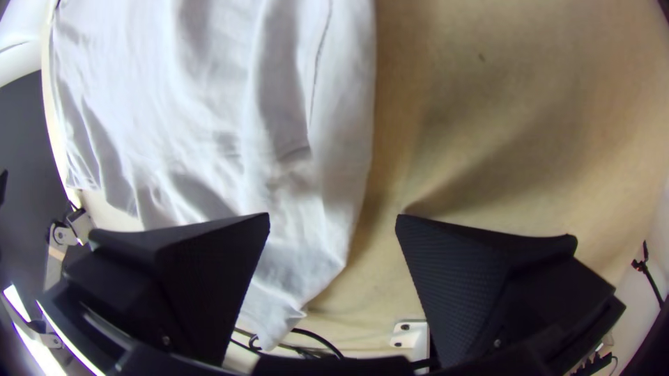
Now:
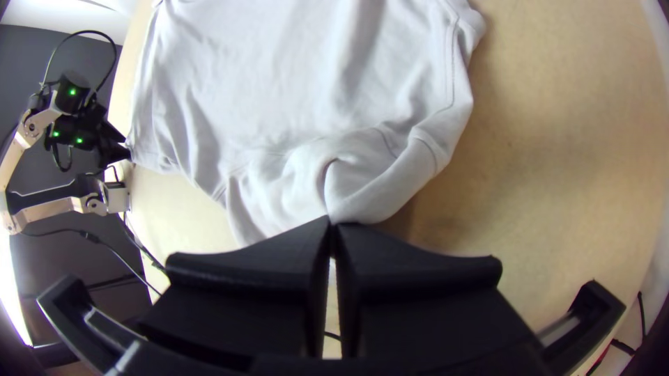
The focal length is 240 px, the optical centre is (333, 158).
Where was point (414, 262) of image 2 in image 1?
on the gripper
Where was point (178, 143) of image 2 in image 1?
[89, 161]
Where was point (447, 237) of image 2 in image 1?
[401, 220]
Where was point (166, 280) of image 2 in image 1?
hidden
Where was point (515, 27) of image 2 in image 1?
out of view
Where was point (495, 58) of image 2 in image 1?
out of view
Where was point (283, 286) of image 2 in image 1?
on the gripper
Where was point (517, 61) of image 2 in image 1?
out of view
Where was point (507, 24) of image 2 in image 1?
out of view
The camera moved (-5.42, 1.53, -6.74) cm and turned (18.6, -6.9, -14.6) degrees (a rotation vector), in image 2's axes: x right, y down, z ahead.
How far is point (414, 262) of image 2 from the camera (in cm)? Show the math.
Same point in image 1: it moves with the camera, so can't triangulate
Estimated depth: about 4.6 cm
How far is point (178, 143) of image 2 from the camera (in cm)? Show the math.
Same point in image 1: (89, 161)
Lens distortion: too large to triangulate
Estimated depth: about 27.0 cm
